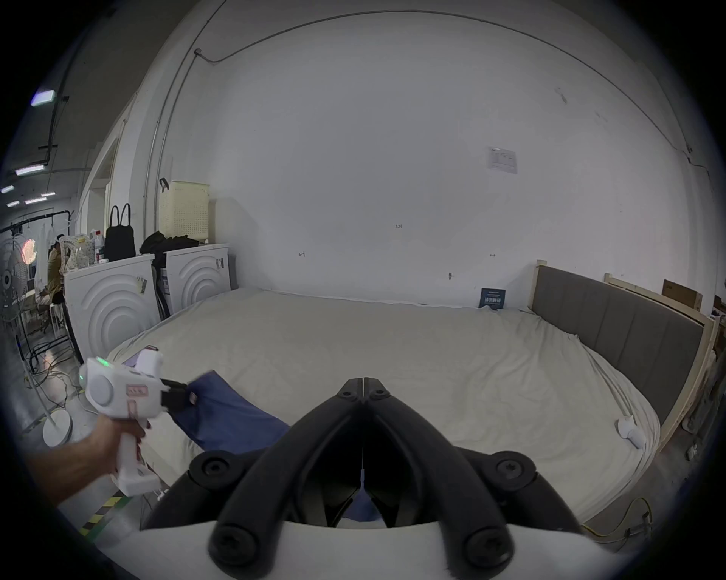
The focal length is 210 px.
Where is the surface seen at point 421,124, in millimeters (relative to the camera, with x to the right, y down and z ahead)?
(374, -1076, 1084)

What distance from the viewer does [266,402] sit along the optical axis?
44.0 centimetres

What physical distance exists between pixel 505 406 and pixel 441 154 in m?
1.349

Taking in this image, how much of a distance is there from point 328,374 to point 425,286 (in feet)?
3.078

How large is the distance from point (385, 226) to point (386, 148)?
51.9 centimetres

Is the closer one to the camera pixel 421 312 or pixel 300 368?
pixel 300 368

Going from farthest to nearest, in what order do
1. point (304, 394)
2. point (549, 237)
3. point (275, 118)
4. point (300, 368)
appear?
point (275, 118) > point (549, 237) > point (300, 368) > point (304, 394)

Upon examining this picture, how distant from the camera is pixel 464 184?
1133 millimetres

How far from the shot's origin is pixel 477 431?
1.203 ft

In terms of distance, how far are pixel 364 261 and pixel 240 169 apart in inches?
51.08

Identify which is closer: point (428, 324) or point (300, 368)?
point (300, 368)

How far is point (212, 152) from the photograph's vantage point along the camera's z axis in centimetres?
140.5

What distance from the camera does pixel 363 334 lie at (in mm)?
831

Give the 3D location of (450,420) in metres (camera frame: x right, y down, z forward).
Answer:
(0.200, 0.301, 0.409)

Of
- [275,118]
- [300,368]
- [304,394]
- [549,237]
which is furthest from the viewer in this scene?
[275,118]

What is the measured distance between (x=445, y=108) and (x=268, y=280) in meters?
1.785

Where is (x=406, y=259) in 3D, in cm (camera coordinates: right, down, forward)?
(26.9, -19.4, 131.2)

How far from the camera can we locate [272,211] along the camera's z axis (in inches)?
55.68

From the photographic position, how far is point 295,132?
1.246 m

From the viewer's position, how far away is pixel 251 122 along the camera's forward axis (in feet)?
4.196

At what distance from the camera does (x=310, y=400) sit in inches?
18.46

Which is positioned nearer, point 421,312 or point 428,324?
point 428,324

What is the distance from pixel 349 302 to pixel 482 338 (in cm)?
73.3
